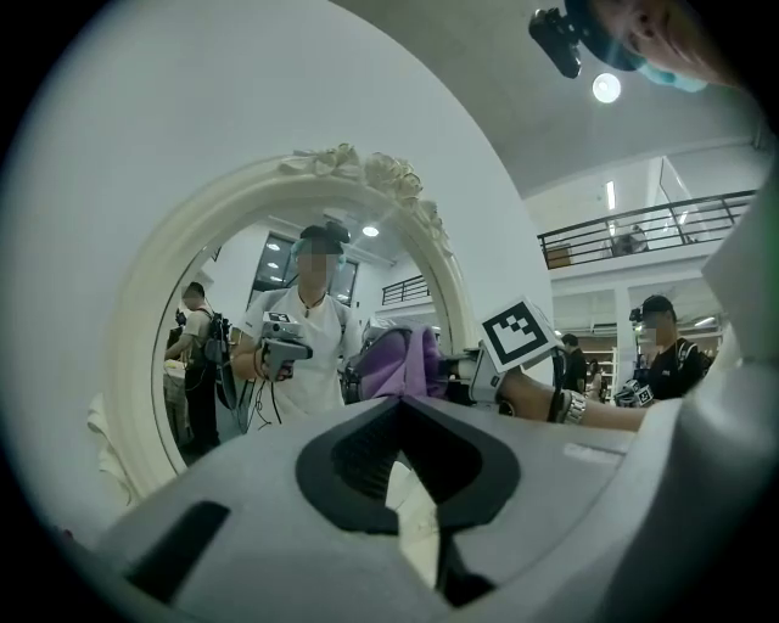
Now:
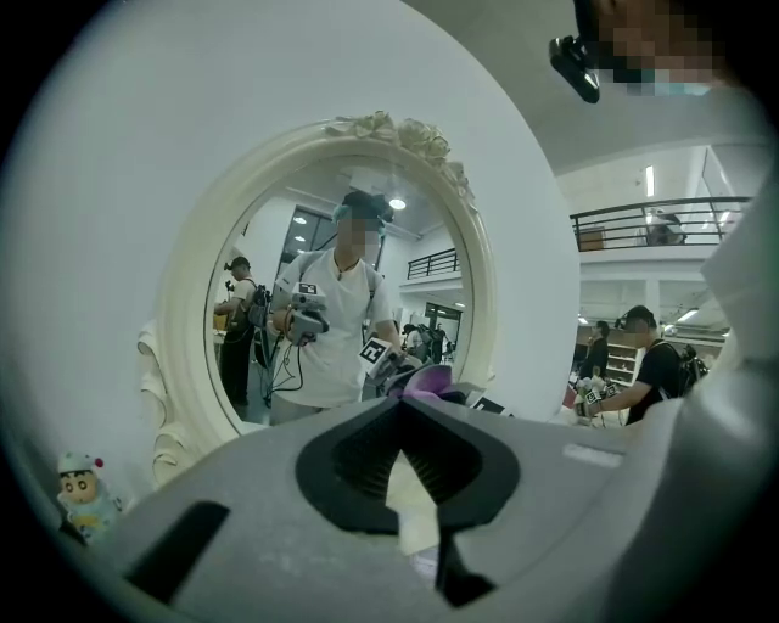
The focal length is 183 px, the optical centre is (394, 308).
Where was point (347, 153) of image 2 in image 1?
[305, 195]
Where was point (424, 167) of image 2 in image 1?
[393, 207]
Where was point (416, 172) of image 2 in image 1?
[386, 213]
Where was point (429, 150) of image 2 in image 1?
[399, 189]
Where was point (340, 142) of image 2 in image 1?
[296, 182]
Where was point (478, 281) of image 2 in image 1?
[456, 328]
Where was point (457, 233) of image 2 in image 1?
[431, 277]
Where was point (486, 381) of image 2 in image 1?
hidden
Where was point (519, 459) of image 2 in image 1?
on the gripper
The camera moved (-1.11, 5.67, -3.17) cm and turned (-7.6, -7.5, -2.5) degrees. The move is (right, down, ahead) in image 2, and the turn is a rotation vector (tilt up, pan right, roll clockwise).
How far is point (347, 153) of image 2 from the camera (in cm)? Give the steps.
Match in image 1: (305, 195)
Lens distortion: too large to triangulate
Depth ≈ 23.0 cm
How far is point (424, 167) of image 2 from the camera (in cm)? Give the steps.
Match in image 1: (393, 207)
Lens distortion: too large to triangulate
Depth ≈ 27.9 cm
